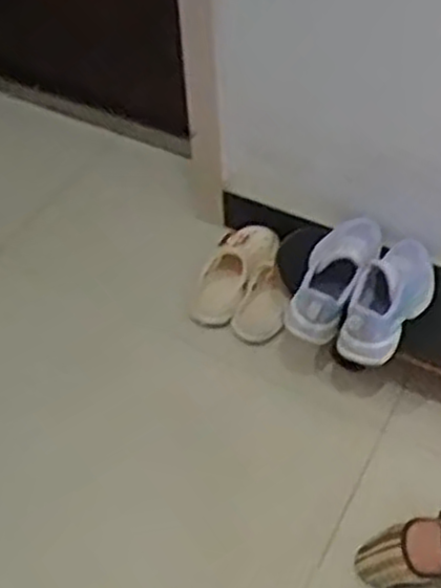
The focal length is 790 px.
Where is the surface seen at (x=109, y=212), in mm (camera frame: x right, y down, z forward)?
(-241, -179, 1742)

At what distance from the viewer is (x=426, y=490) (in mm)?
1168

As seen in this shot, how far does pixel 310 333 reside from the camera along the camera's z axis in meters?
1.171

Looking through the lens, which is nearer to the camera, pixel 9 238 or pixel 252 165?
pixel 252 165

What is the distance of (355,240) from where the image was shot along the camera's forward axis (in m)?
1.227

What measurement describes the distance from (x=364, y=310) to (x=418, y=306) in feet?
0.480

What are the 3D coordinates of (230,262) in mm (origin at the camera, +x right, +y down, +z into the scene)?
(18, -56, 1390)

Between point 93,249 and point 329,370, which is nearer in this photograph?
point 329,370

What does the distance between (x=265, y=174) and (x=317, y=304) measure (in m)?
0.306

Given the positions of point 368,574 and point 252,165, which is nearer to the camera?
point 368,574

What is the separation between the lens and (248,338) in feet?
4.288

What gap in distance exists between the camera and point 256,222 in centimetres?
141.6

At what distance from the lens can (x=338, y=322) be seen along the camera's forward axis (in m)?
1.192

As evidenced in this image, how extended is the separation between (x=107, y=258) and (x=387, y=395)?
0.795 meters

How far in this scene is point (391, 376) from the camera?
4.168 feet

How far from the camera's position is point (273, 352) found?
129.6 centimetres

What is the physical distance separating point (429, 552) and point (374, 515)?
0.396 ft

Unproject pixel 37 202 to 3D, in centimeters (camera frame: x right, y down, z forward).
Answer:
(-37.5, -18.8, 164.9)

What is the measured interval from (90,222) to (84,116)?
11.31 inches

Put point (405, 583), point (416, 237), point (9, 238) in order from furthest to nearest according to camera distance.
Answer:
point (9, 238), point (416, 237), point (405, 583)

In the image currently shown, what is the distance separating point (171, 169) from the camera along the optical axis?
176.6 cm

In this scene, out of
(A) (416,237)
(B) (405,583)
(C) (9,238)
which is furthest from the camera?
(C) (9,238)

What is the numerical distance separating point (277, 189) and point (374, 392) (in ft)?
1.256
